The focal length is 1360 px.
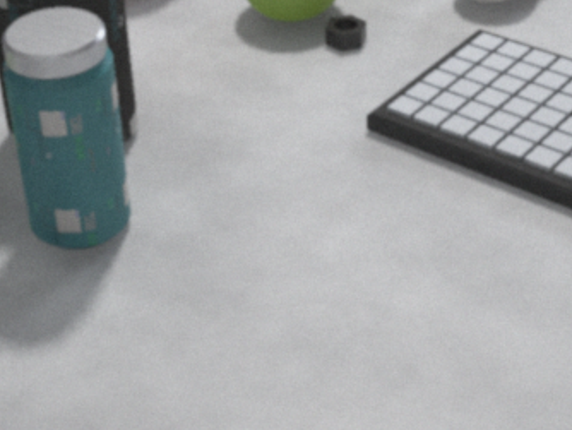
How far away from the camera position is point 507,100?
85.7 cm

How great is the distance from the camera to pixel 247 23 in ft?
3.21

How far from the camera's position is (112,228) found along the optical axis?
769 millimetres

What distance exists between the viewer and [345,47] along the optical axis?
93.8cm

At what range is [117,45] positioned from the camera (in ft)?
2.65

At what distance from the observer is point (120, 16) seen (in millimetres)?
805

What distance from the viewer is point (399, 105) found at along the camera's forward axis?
2.798 feet

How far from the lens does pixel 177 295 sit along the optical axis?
741 mm

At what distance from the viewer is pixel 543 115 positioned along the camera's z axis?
0.84 m
